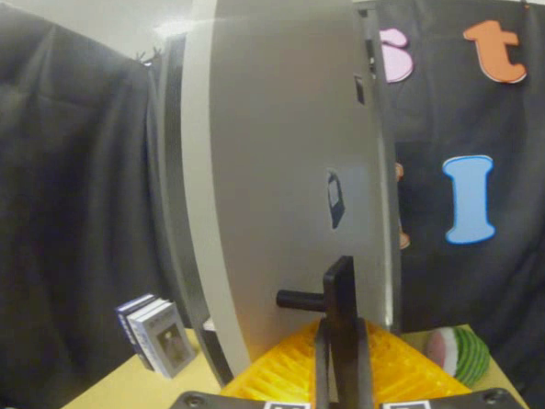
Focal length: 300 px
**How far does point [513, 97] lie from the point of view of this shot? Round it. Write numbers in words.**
fifty-five centimetres

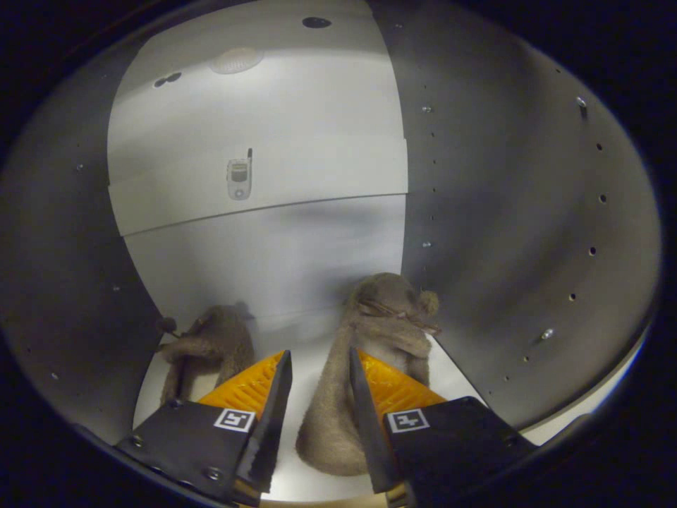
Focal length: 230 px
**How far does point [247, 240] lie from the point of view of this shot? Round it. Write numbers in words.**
twenty-four centimetres

